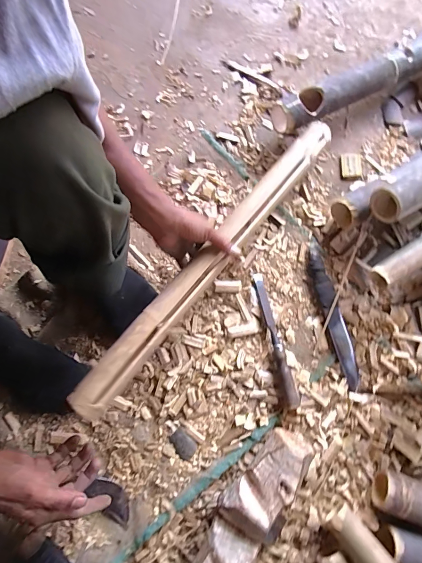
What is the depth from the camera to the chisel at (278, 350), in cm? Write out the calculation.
Edges: (252, 275), (294, 410)
True size across the view ≈ 25.6 cm
Size in the image = √((294 - 252)² + (410 - 275)²) = 141 px
Focal length ≈ 330 px
Depth = focal length · true size / size in the image = 330 · 25.6 / 141 = 59.9 cm
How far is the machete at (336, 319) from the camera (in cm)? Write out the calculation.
Edges: (309, 246), (357, 389)
True size across the view ≈ 28.4 cm
Size in the image = √((357 - 309)² + (389 - 246)²) = 151 px
Depth = focal length · true size / size in the image = 330 · 28.4 / 151 = 62.1 cm
